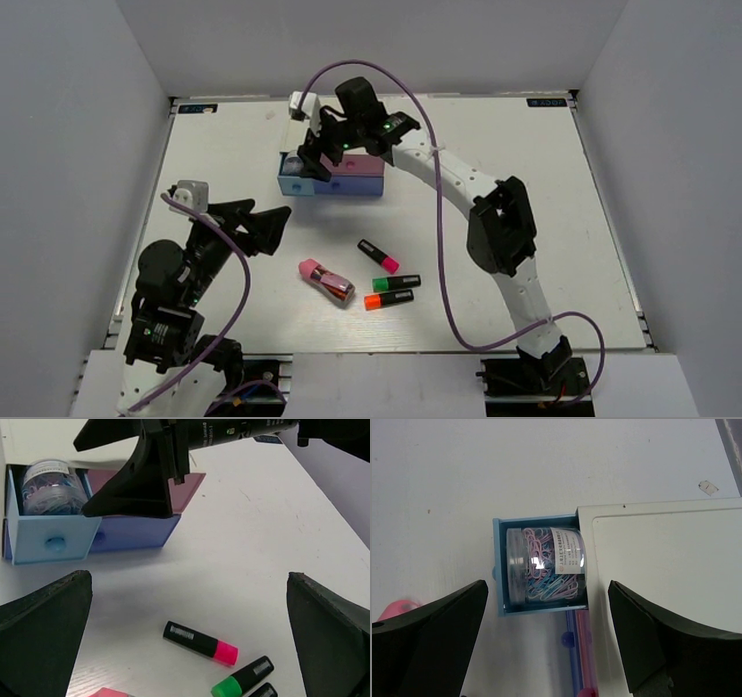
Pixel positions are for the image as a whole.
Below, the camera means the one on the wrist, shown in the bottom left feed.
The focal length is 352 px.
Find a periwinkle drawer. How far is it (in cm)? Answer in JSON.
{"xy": [130, 535], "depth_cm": 49.7}
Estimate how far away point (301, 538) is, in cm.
73.7
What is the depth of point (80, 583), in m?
0.14
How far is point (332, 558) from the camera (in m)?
0.74
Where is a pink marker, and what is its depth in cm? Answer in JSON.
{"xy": [200, 644], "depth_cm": 46.5}
